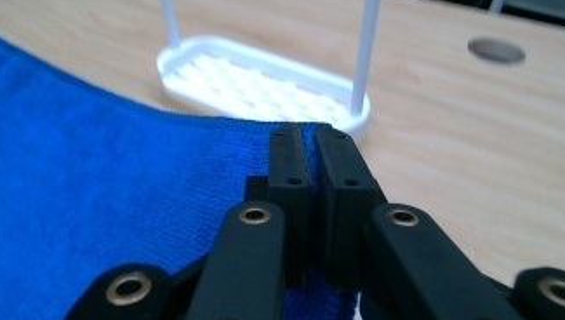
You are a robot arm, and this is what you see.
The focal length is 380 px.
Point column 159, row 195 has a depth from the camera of 7 inches.
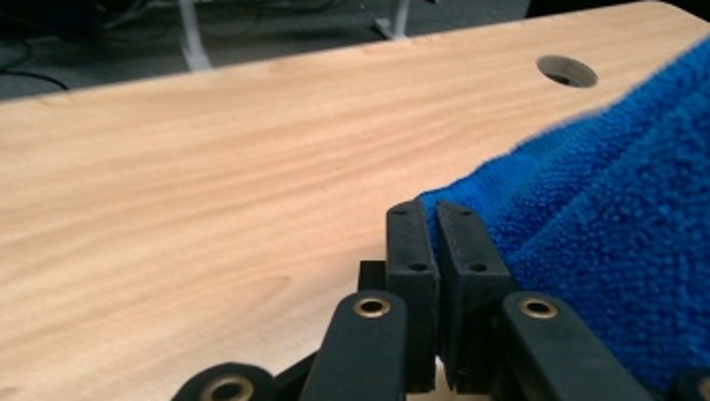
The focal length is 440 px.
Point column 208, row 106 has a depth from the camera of 11 inches.
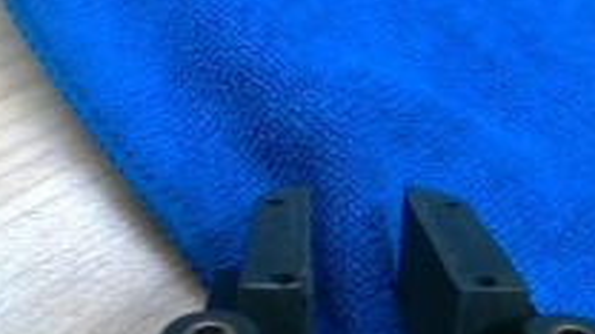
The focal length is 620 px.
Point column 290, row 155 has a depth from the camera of 4 inches.
